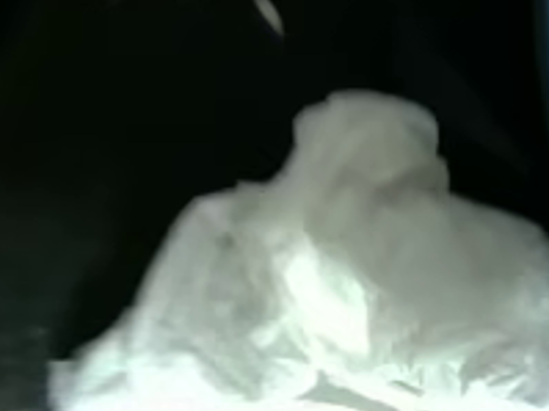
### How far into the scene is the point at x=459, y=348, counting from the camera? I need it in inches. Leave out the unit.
5.3

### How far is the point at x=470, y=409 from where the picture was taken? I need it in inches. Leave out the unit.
5.4

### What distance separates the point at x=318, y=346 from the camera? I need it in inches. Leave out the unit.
5.4

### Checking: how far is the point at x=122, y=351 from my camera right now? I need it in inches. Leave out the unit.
5.7

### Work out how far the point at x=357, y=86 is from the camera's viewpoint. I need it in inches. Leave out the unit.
6.1

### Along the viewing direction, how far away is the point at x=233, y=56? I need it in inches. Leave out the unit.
6.0

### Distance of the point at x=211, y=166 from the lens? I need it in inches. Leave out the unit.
6.1

